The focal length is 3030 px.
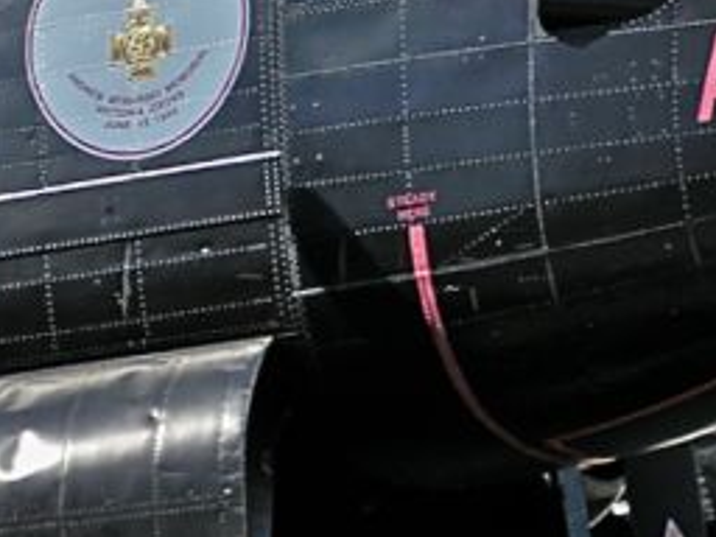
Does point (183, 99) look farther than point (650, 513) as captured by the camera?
No

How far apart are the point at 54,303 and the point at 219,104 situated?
1.15 metres

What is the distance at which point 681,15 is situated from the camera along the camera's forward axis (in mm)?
12753

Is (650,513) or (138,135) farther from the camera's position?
(650,513)

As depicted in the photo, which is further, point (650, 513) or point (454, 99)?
point (650, 513)

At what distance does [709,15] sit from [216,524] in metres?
2.94

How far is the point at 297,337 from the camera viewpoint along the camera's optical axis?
13154mm

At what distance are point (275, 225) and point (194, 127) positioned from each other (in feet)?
1.88

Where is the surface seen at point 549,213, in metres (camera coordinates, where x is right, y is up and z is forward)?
(0.80, 0.23, 12.76)

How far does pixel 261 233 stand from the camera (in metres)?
13.1

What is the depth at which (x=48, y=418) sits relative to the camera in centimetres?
1315

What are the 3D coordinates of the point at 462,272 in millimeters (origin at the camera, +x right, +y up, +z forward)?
(441, -17, 12876)

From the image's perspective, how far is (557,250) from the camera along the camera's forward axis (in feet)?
41.9

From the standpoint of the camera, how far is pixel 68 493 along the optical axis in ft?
42.3

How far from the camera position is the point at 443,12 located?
13.0 meters

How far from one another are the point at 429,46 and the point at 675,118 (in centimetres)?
111

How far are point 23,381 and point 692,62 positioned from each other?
3.25m

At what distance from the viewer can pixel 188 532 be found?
41.5 ft

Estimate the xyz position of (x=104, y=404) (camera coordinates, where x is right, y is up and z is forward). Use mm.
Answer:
(-1091, -586, 13079)

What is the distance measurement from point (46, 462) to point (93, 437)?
23 centimetres

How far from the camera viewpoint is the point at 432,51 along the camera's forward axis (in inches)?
511
